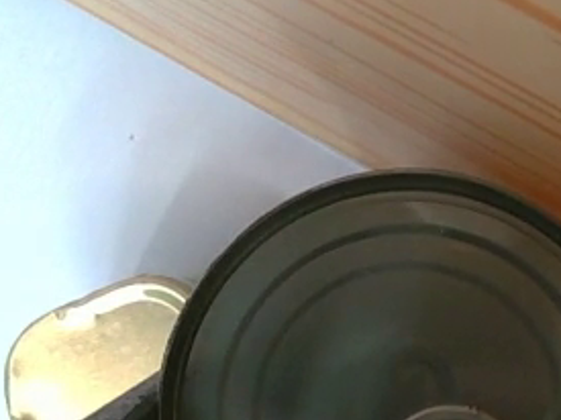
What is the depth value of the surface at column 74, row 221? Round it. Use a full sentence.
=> From the lens, the surface at column 74, row 221 is about 24 cm away.
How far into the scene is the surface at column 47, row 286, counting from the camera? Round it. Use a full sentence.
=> The depth of the surface at column 47, row 286 is 24 cm.
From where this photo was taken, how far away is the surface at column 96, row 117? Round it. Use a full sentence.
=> The surface at column 96, row 117 is at a depth of 25 cm.
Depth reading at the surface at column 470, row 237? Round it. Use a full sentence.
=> In camera coordinates, the surface at column 470, row 237 has a depth of 12 cm.
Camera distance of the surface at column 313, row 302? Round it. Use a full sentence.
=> From the lens, the surface at column 313, row 302 is about 12 cm away.
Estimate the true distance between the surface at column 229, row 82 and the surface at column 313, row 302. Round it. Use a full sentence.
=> The surface at column 313, row 302 lies at a distance from the surface at column 229, row 82 of about 10 cm.
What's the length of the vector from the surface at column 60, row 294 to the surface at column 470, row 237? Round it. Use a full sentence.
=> The actual distance between the surface at column 60, row 294 and the surface at column 470, row 237 is close to 16 cm.
